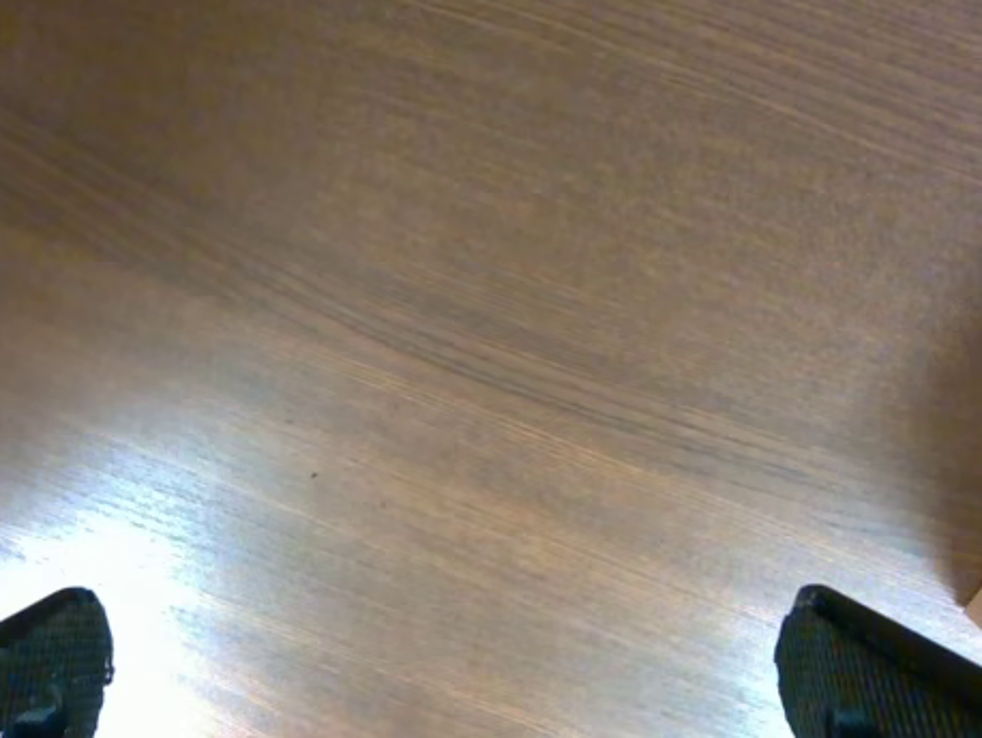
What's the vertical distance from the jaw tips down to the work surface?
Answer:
10.4 in
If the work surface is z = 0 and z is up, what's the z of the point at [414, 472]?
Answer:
0.0 in
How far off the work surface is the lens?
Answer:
13.8 in
